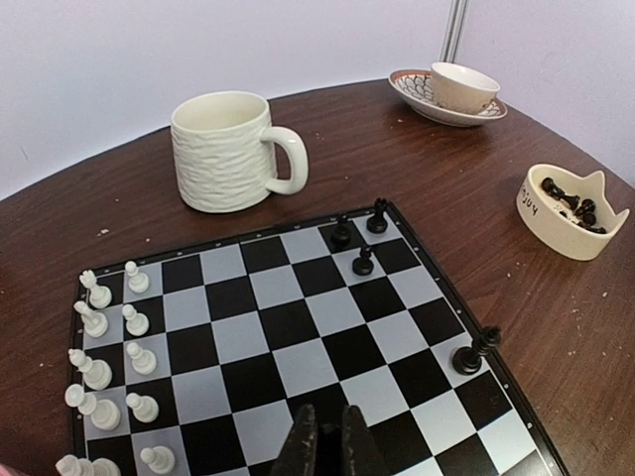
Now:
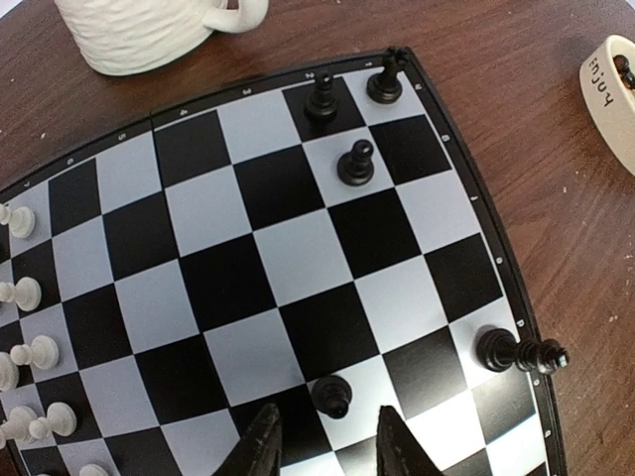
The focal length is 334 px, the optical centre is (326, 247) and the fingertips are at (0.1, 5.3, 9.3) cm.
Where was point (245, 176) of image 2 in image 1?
[299, 270]
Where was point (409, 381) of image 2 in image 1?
[408, 381]
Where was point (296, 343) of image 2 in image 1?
[332, 357]
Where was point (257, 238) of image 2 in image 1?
[307, 301]
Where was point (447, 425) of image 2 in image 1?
[442, 413]
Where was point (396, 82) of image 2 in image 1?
[383, 220]
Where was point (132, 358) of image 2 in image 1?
[218, 367]
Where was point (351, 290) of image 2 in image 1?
[365, 328]
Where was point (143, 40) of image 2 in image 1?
[231, 190]
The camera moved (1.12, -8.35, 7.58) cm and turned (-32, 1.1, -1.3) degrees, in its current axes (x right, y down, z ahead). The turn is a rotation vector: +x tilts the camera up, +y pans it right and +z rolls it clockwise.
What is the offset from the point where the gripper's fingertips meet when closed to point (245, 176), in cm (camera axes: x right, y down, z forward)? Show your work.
In image 1: (299, 270)
Lens distortion: small
Without the rotation = (299, 270) rotated by (32, -1.1, 1.3) degrees = (290, 68)
Disparity in y = 68 - 176 = -108 px
Pixels from centre = 68 - 247 = -179 px
Depth = (focal length * move down - pixels from centre * move ahead) / disparity = (334 * (-8.35) - (-179) * 7.58) / (-108) = (-2788.9 - (-1356.82)) / (-108) = -1432.08 / (-108) = 13.3 cm
Right of the camera = (x - centre x) * depth / focal length = (245 - 326) * 13.3 / 334 = -3.2 cm
Down from the camera = (y - centre y) * depth / focal length = (176 - 247) * 13.3 / 334 = -2.8 cm
Offset = (right, down, depth) - fingertips = (-3.2, -2.8, 13.3) - (0.1, 5.3, 9.3) = (-3.3, -8.1, 4.0) cm
Between the fingers? no
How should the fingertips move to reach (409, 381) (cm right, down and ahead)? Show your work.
In image 1: (408, 381)
Lens distortion: significant, but it mostly cancels in the depth
Without the rotation = (408, 381) rotated by (32, -1.1, 1.3) degrees = (396, 189)
Disparity in y = 189 - 381 = -192 px
Pixels from centre = 189 - 247 = -58 px
Depth = (focal length * move down - pixels from centre * move ahead) / disparity = (334 * (-8.35) - (-58) * 7.58) / (-192) = (-2788.9 - (-439.64)) / (-192) = -2349.26 / (-192) = 12.2 cm
Right of the camera ≈ 3.3 cm
Down from the camera ≈ 5.3 cm
Offset = (right, down, depth) - fingertips = (3.3, 5.3, 12.2) - (0.1, 5.3, 9.3) = (3.2, 0.0, 2.9) cm
Between the fingers? no
